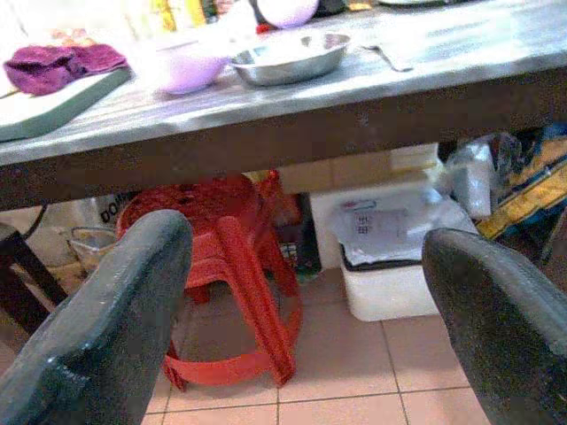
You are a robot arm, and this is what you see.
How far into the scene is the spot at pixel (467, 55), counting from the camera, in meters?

0.394 meters

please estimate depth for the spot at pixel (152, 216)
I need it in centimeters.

9.0 centimeters

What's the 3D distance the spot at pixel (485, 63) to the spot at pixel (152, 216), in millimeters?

392 millimeters

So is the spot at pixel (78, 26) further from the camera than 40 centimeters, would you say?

yes

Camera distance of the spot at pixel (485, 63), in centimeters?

36.3 centimeters

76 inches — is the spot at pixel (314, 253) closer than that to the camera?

yes

